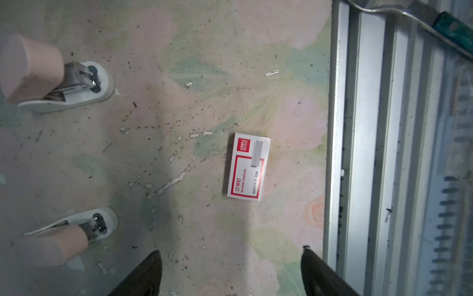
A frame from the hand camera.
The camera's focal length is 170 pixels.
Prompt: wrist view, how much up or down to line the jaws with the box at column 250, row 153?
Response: up: 31 mm

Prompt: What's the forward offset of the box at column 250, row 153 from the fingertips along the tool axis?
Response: approximately 65 mm

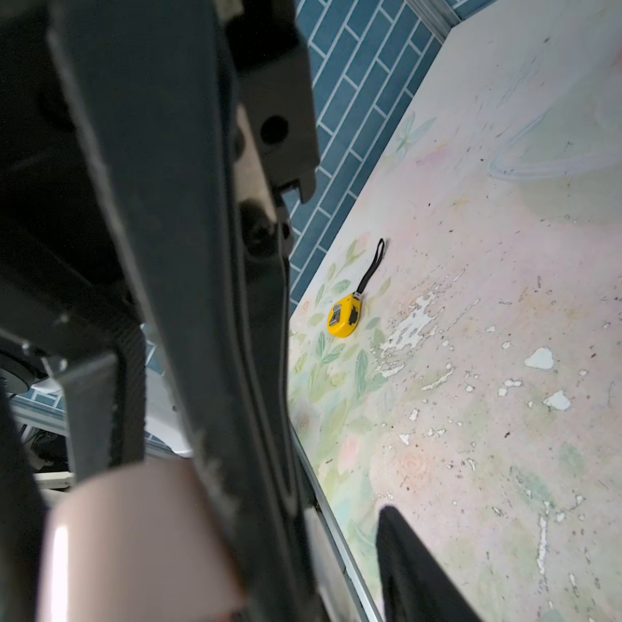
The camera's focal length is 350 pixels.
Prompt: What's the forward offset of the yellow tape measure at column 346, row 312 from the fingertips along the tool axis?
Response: approximately 412 mm

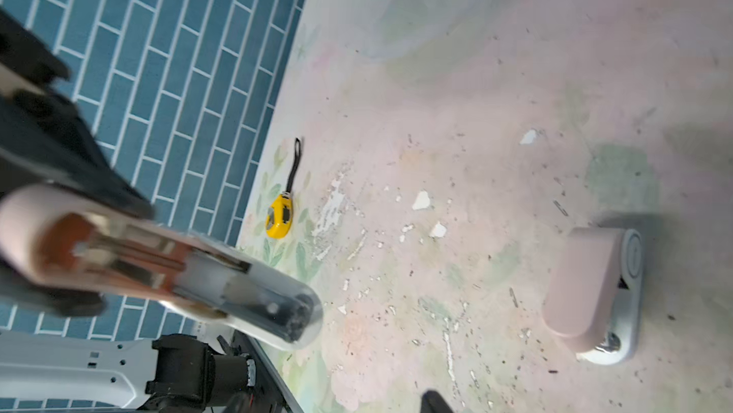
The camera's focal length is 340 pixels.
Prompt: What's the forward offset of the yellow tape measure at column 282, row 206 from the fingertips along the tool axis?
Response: approximately 416 mm

